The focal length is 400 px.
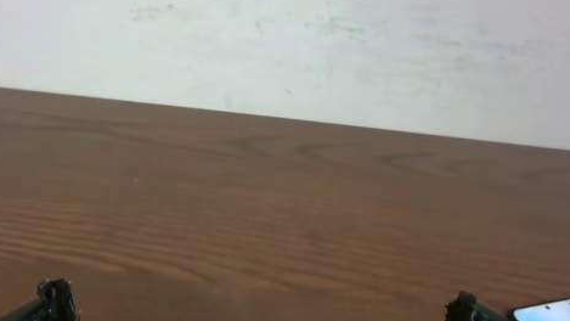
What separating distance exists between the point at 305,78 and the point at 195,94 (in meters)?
0.17

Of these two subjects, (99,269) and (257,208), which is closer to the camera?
(99,269)

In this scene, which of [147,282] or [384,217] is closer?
[147,282]

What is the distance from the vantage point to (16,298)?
0.27 m

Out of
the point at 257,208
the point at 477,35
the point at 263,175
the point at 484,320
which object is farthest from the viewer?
the point at 477,35

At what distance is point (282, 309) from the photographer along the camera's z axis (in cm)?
30.0

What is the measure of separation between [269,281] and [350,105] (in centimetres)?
36.6

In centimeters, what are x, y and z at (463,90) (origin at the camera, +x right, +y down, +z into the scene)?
(26.4, -10.3, 61.1)

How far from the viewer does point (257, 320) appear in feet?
0.94

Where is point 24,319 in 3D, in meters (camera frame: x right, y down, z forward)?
(-0.054, 0.033, 0.076)

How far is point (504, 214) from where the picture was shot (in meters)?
0.46

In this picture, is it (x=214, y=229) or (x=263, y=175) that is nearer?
(x=214, y=229)

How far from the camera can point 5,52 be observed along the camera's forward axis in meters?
0.56

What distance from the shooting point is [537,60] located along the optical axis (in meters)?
0.59

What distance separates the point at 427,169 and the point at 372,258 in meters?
0.21

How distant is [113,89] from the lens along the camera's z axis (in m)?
0.60

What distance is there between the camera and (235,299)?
30.1cm

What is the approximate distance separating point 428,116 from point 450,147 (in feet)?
0.20

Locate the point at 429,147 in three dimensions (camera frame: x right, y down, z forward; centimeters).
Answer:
(21.2, -1.8, 59.8)

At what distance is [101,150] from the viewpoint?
469 mm

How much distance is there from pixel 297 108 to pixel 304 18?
0.13 meters

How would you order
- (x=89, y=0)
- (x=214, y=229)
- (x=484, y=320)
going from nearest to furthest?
(x=484, y=320)
(x=214, y=229)
(x=89, y=0)

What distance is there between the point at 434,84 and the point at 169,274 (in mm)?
476
